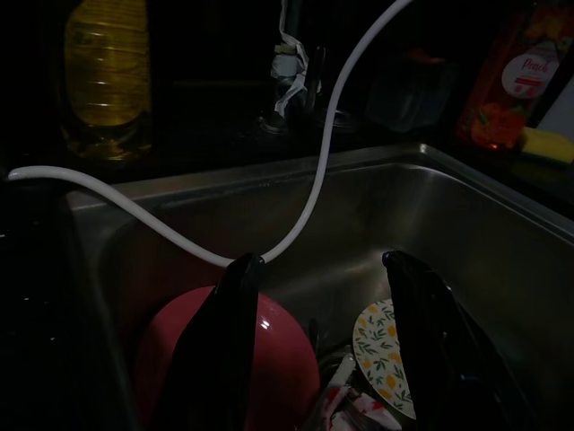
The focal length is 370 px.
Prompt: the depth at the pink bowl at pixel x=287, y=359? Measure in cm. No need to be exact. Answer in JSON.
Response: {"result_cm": 45}

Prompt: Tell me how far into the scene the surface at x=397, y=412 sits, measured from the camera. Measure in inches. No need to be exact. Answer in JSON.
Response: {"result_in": 17}

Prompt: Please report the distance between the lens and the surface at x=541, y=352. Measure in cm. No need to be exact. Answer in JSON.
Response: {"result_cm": 47}

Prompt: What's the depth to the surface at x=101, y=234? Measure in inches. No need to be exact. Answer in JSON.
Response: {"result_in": 12}

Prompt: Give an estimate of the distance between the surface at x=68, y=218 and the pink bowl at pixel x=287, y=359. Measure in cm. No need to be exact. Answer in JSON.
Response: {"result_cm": 29}

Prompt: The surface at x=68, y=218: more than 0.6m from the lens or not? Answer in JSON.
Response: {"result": false}

